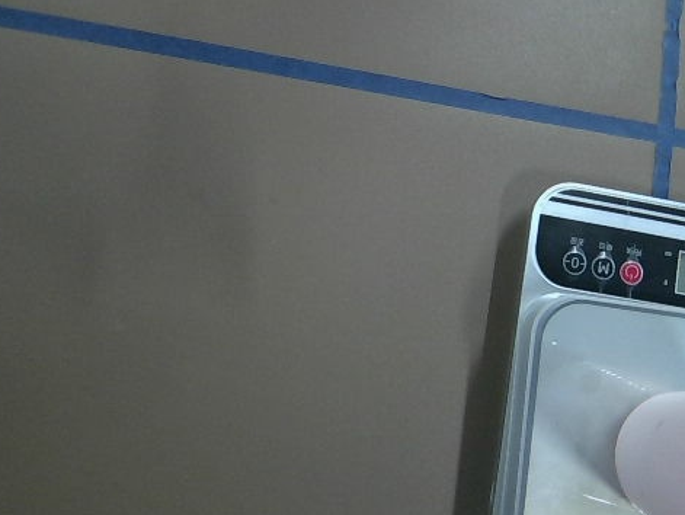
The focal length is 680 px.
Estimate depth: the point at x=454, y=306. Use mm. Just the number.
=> 336
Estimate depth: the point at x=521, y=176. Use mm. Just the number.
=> 345
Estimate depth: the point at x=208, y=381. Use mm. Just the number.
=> 323
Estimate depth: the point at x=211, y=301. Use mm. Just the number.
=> 326
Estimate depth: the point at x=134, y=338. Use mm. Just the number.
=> 322
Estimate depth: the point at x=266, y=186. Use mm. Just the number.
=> 333
